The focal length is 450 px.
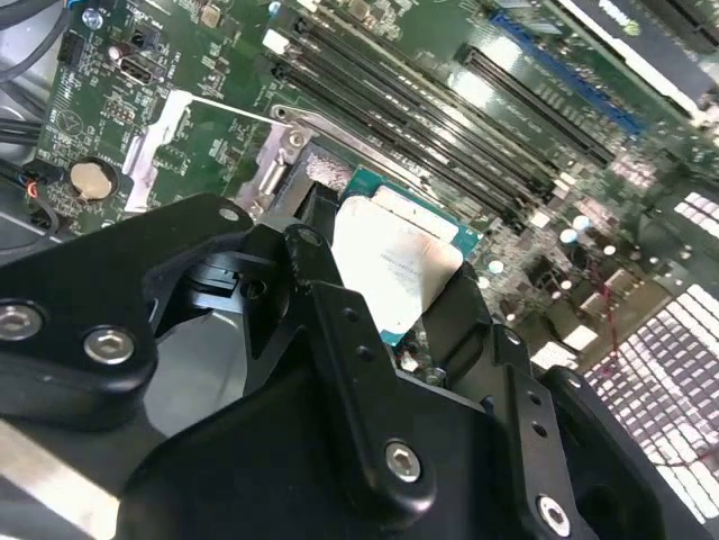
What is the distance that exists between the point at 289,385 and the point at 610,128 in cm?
21.5

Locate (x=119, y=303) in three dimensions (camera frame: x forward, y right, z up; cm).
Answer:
(7.0, -3.8, -0.6)

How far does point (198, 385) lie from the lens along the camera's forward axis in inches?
8.70

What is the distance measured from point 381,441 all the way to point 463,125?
0.183 meters

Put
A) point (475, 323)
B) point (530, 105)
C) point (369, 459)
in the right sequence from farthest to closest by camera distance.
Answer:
1. point (530, 105)
2. point (475, 323)
3. point (369, 459)

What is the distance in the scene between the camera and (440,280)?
0.147 m

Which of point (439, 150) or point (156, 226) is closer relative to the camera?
point (156, 226)

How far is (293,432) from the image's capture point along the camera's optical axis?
0.069 metres

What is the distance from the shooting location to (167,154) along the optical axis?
22.3 centimetres

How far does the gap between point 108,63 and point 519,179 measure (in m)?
0.205

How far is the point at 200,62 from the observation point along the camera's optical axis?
0.202 metres

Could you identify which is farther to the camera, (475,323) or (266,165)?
(266,165)

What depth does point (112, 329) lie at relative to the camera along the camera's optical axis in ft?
0.214

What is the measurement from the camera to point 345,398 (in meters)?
0.070

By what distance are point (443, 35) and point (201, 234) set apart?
0.156 m

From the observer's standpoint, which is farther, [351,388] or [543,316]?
[543,316]

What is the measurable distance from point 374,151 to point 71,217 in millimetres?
168

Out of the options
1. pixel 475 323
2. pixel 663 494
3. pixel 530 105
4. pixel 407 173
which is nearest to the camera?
pixel 663 494

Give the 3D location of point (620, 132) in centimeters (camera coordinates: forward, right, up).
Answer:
(21.8, 13.0, 6.7)

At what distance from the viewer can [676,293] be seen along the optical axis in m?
0.223

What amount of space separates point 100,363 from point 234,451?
0.022 metres

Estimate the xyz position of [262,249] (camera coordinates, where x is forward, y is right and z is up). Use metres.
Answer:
(0.110, -0.024, 0.004)

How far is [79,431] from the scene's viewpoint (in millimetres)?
59
